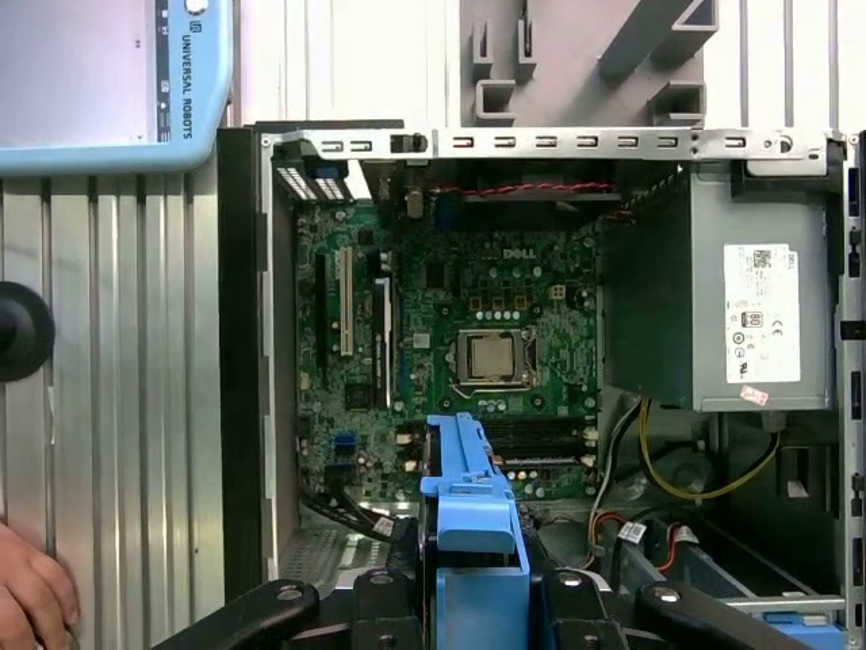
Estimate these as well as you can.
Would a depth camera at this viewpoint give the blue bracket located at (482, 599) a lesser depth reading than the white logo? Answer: yes
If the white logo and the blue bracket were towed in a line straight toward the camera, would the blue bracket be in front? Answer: yes
